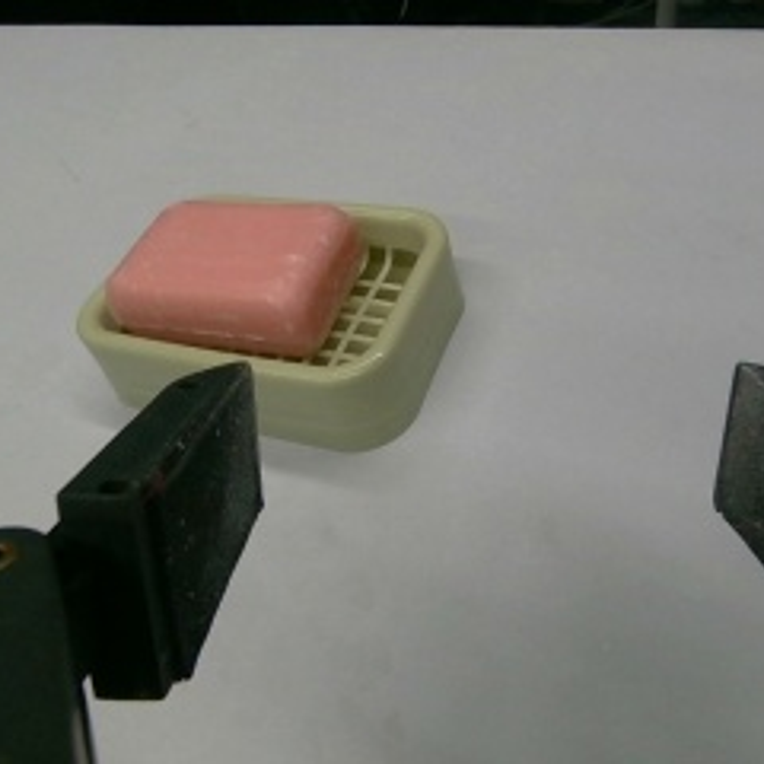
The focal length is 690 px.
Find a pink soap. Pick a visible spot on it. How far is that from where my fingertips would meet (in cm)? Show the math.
Where the fingertips would meet: at (486, 421), depth ≈ 11.2 cm
Pink soap: at (233, 278), depth ≈ 22.1 cm
Forward = object depth - fingertip depth = 22.1 - 11.2 = 10.9 cm
Right of the fingertips ≈ -7.2 cm
Down from the fingertips ≈ -3.9 cm
Straight-line distance = √(forward² + right² + down²) = √(10.9² + (-7.2)² + (-3.9)²) = 13.6 cm
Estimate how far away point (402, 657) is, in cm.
18.0
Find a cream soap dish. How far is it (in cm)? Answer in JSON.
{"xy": [335, 396], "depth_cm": 20.6}
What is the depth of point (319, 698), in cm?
17.7
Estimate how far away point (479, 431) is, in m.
0.222
